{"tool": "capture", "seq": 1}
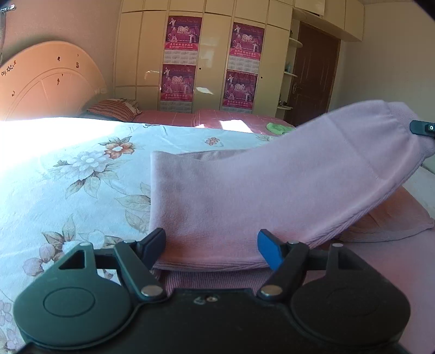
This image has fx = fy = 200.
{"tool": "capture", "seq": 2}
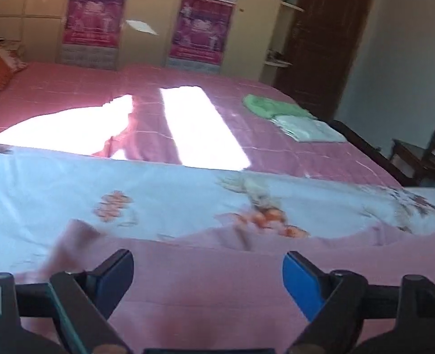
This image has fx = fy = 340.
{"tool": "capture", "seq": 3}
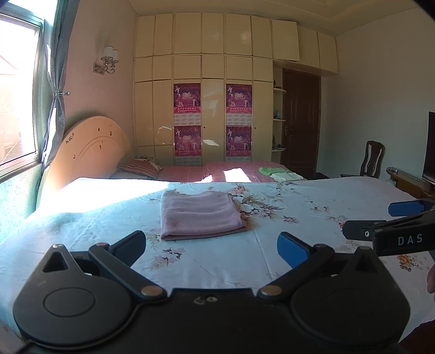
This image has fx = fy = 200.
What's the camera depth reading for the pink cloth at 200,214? 0.61 m.
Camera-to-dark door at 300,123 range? 3.39 m.
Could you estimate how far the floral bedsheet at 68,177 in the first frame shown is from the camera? 0.22 m.
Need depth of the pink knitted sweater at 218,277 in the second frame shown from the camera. 0.22 m.
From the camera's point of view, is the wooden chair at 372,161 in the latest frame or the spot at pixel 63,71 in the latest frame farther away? The wooden chair at 372,161 in the latest frame.
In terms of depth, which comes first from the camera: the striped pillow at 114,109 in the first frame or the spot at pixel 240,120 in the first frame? The striped pillow at 114,109 in the first frame.
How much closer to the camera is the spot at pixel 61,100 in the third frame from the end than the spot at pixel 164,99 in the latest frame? 1.62 m.
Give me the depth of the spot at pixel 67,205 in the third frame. 0.64 m.
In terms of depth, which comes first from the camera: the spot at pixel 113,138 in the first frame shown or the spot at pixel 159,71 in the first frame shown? The spot at pixel 113,138 in the first frame shown.
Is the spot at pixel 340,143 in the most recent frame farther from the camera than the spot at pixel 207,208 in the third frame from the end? Yes.
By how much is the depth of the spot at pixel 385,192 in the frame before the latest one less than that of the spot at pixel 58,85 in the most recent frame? 0.45 m.
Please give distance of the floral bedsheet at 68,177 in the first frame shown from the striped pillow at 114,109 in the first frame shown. 1.44 m.
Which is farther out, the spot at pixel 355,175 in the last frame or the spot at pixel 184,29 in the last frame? The spot at pixel 355,175 in the last frame.
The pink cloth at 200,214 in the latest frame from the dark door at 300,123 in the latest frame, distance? 3.48 m.
